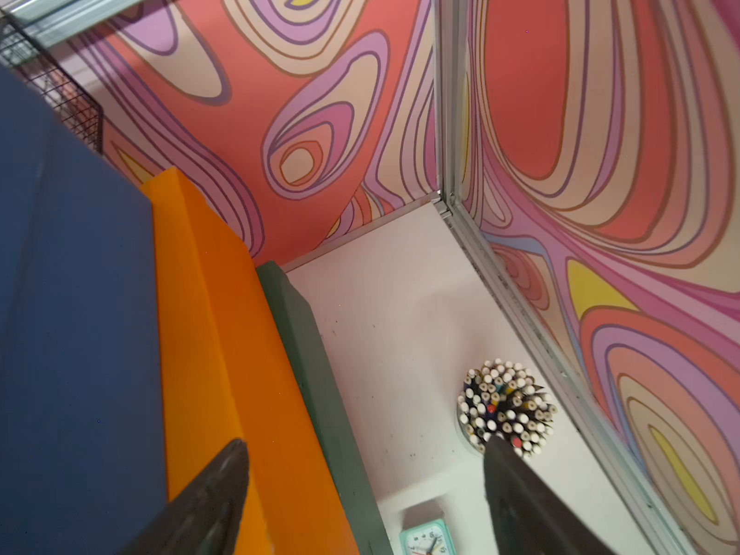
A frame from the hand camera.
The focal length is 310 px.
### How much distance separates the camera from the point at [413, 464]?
Close to 0.447 m.

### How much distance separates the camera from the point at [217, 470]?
Close to 0.079 m.

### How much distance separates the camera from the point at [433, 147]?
Close to 0.575 m.

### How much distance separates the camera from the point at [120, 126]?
Close to 0.395 m.

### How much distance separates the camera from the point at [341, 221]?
Close to 0.649 m.

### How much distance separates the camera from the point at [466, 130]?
Close to 0.488 m.

